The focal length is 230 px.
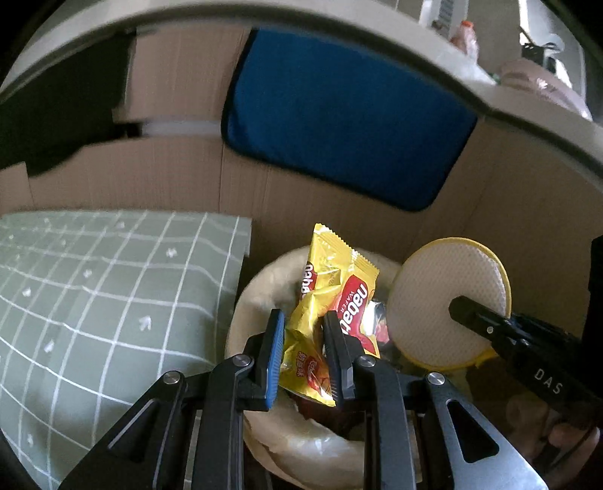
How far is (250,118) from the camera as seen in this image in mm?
239

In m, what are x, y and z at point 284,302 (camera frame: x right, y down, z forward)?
(-0.017, 0.045, 0.214)

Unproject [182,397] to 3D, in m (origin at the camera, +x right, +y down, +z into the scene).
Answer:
(-0.038, 0.045, 0.056)

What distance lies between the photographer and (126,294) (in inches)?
6.80

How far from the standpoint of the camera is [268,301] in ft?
0.630

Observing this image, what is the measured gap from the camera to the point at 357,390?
6.5 cm

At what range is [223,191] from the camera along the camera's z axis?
0.302m

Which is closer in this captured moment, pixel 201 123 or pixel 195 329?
pixel 195 329

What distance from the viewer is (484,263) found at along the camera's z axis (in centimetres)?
12.7

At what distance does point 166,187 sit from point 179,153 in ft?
0.178

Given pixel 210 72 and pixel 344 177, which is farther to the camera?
pixel 344 177

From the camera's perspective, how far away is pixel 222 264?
25.2cm

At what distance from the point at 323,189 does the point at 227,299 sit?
203 millimetres

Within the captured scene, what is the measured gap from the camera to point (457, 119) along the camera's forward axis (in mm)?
265

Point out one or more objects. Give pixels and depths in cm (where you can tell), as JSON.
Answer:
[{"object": "cream bin", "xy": [256, 302], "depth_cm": 18.3}, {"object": "checked counter", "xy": [94, 294]}, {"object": "yellow wafer wrapper", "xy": [332, 302], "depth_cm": 12.3}]

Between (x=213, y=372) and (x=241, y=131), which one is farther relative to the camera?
(x=241, y=131)

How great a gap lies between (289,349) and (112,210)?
350 mm

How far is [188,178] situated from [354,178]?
0.235 m
